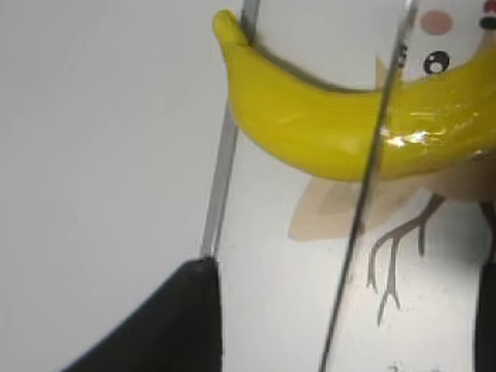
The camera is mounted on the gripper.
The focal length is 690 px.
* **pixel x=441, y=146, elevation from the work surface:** 4 cm
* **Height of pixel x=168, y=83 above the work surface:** 0 cm
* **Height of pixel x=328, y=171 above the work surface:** 3 cm
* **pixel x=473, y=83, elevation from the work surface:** 4 cm
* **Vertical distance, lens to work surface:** 29 cm
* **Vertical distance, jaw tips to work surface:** 17 cm
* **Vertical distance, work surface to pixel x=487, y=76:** 4 cm
